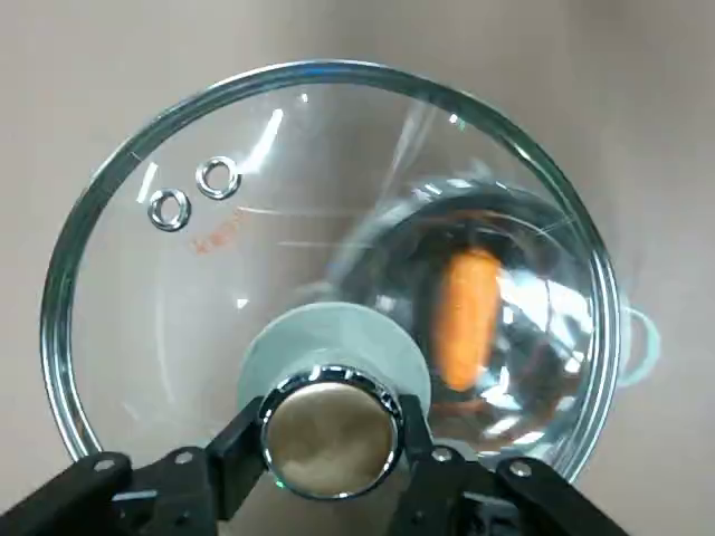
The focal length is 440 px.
Determine the distance from pixel (x=688, y=379) to pixel (x=206, y=70). Use centimetres.
59.8cm
Could you estimate how far pixel (x=565, y=171) is from the camera (centimetres)?
43.3cm
how far away is pixel (x=686, y=490) from pixel (x=640, y=145)
Use centimetres.
39.7cm
Is the gap between the camera and pixel (x=193, y=491) smaller than 17cm? Answer yes or no.
Yes
